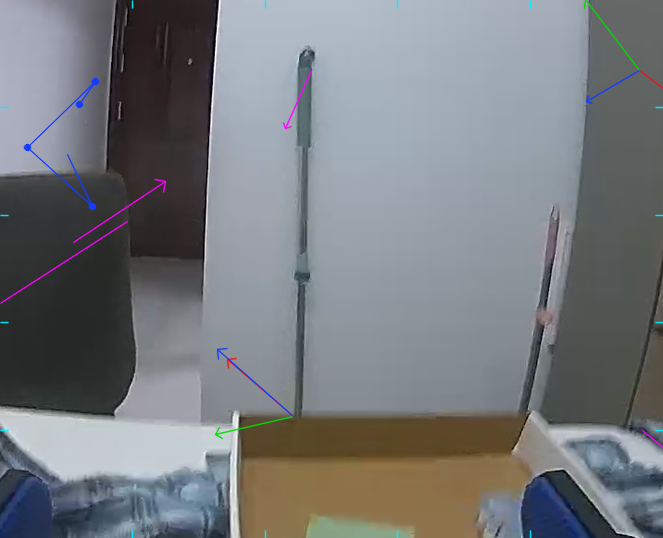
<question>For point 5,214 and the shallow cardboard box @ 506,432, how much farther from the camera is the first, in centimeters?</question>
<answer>42 centimetres</answer>
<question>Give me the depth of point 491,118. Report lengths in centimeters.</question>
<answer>136 centimetres</answer>
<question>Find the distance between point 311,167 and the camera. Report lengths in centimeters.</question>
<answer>138 centimetres</answer>
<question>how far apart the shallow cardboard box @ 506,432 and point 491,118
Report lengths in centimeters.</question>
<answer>109 centimetres</answer>
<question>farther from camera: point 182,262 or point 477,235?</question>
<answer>point 182,262</answer>
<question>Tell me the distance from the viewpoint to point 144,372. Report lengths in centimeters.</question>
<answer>228 centimetres</answer>
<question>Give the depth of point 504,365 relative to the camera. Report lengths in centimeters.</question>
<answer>150 centimetres</answer>
